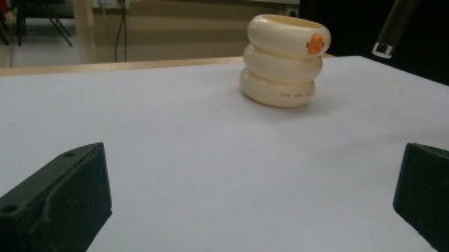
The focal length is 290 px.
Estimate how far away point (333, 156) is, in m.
0.291
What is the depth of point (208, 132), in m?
0.301
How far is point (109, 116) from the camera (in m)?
0.304
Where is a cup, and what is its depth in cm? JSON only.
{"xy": [283, 60], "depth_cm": 34.3}
